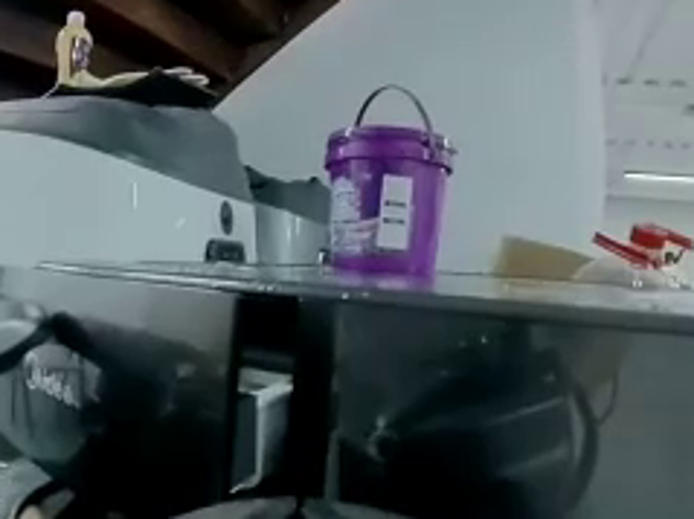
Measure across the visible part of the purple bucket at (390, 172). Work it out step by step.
Real size ≈ 14.1 cm
Edges: (329, 171), (444, 190)
Apparent size = √((444 − 329)² + (190 − 171)²) = 117 px
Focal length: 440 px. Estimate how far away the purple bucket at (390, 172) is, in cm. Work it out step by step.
Depth = focal length × real size ÷ apparent size = 440 × 14.1 ÷ 117 = 53.0 cm
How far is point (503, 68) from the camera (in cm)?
141.3
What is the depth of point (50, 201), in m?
0.472
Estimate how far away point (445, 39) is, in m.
1.458
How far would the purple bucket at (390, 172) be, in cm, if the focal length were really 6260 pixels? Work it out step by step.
Depth = focal length × real size ÷ apparent size = 6260 × 14.1 ÷ 117 = 754.4 cm
